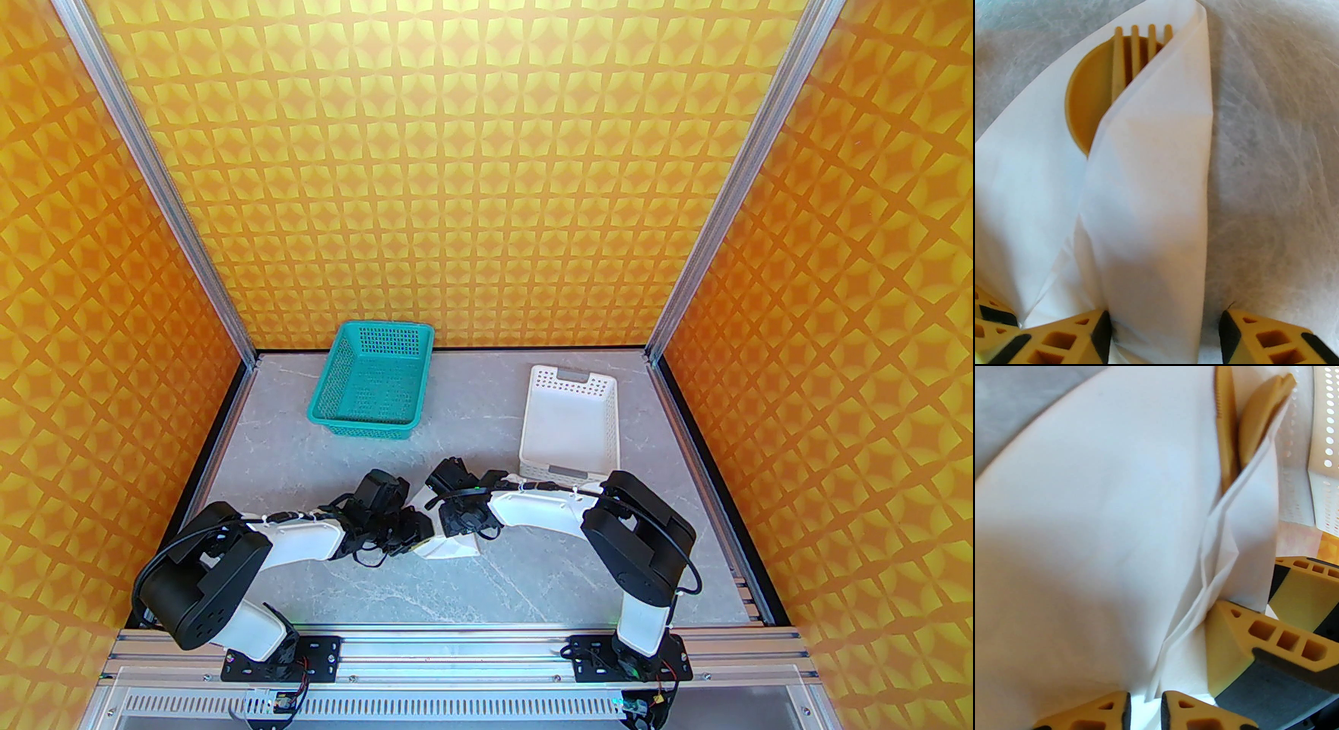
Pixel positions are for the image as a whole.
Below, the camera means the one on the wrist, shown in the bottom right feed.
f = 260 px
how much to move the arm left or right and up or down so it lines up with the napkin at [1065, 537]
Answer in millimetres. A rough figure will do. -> Pointing the fingers straight at the napkin at [1065, 537] calls for a shift of 11 mm left and 64 mm up.
